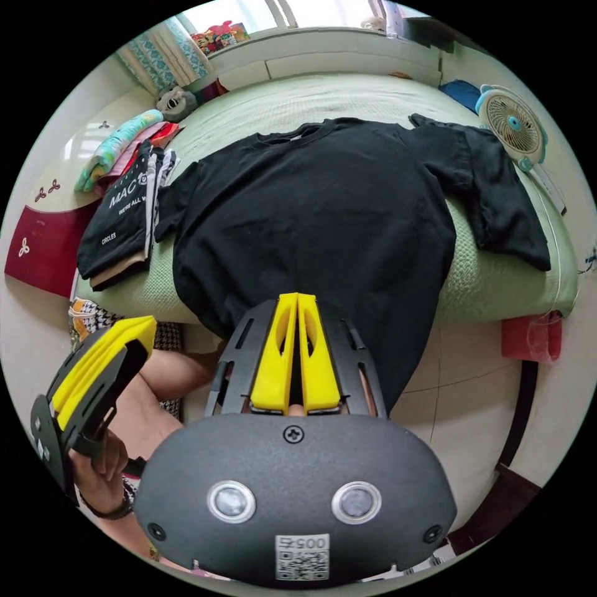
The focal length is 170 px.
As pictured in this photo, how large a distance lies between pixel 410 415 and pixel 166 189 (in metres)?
1.308

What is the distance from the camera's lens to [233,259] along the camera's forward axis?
272 mm

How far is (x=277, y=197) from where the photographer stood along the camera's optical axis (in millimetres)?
278

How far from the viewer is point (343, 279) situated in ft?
0.729

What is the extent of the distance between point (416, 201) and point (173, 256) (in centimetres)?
49.1

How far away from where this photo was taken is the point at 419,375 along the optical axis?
0.662 meters

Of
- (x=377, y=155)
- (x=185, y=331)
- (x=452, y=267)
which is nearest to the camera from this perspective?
(x=452, y=267)

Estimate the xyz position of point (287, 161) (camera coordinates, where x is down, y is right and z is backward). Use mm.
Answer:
(-299, -26, -299)

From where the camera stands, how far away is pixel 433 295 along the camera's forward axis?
0.643 feet

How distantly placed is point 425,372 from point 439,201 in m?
0.768

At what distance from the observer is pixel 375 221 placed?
0.745ft

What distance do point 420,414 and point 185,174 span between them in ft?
4.329

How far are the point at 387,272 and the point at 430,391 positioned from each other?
2.680ft

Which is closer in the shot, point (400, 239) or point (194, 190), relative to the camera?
point (400, 239)

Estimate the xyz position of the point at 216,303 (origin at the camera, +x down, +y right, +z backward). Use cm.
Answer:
(0.2, -13.9, -27.3)

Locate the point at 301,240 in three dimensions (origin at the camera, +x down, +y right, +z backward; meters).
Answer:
(-0.092, 0.003, -0.248)

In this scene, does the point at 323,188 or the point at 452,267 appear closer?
the point at 452,267

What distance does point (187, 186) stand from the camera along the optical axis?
0.351 metres

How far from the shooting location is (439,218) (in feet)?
0.663

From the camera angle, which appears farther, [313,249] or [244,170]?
[244,170]

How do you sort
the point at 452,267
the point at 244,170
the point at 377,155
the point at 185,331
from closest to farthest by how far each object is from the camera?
the point at 452,267
the point at 377,155
the point at 244,170
the point at 185,331

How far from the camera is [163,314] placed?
14.70 inches

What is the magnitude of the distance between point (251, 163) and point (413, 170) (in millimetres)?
345
